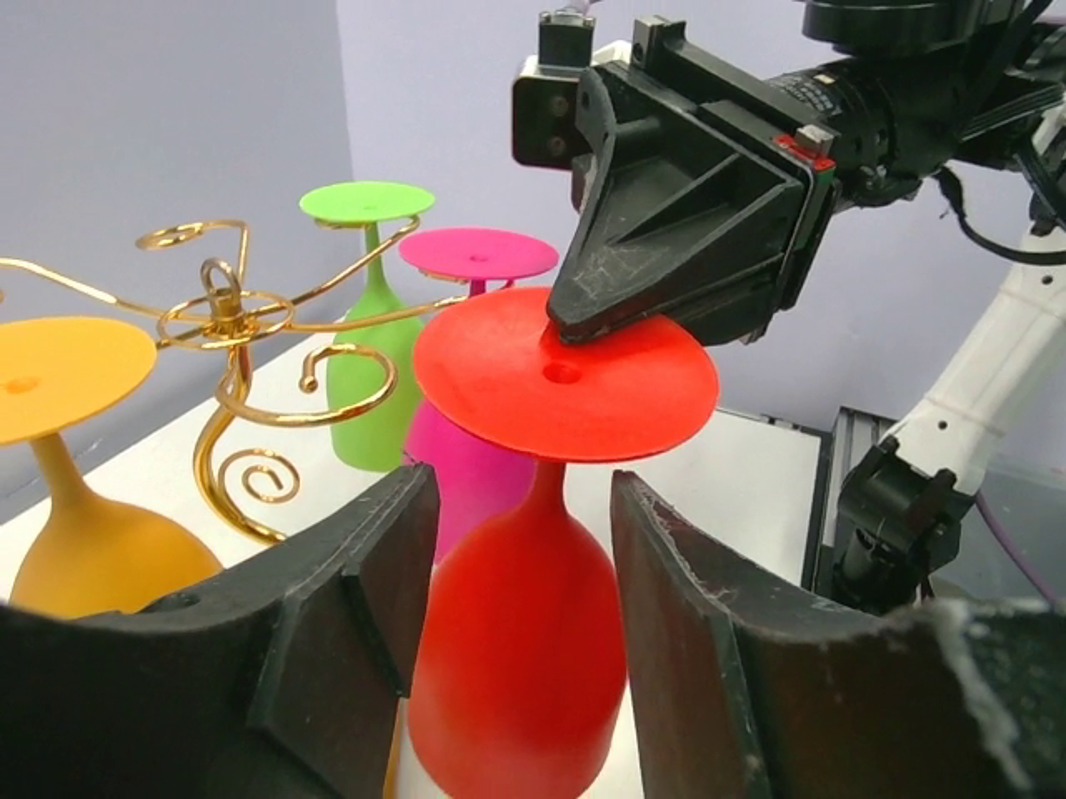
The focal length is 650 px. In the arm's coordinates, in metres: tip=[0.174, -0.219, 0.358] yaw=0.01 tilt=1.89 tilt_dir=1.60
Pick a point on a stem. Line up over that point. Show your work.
Stem: pixel (64, 481)
Going straight down, the gripper lands at: (520, 476)
Error right in the image ≈ -0.153 m
Error up in the image ≈ 0.050 m
Image right, in the arm's axes = (cos(yaw), sin(yaw)) = (cos(0.01), sin(0.01)) = (1.000, 0.010)
Image up, in the arm's axes = (-sin(yaw), cos(yaw)) = (-0.010, 1.000)
Move = error right × image right + error up × image up = -0.153 × (1.000, 0.010) + 0.050 × (-0.010, 1.000) = (-0.153, 0.048) m
Target = tip + move = (0.174, -0.219) + (-0.153, 0.048) = (0.021, -0.171) m
Length of the move = √((-0.153)² + 0.048²) = 0.160 m
Lined up before the move (within 0.02 m)? 0.160 ≥ 0.02, so no
